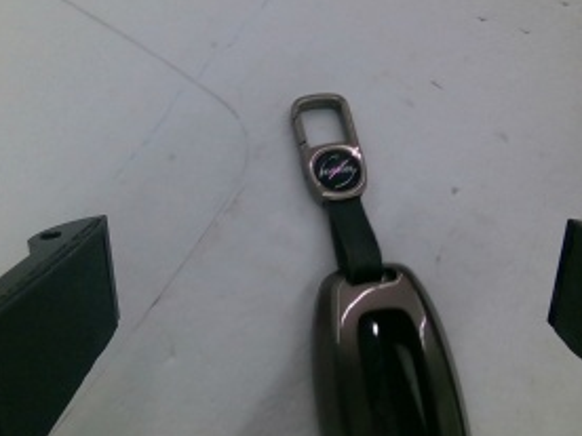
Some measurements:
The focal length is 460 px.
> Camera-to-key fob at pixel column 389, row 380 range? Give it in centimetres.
The key fob at pixel column 389, row 380 sits about 12.6 cm away.
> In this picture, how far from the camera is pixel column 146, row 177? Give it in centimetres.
About 15.5 cm.
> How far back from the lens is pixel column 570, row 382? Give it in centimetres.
Depth: 14.9 cm.
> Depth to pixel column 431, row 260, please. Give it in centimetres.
About 15.7 cm from the camera.
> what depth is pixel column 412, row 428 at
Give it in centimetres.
The depth is 12.2 cm.
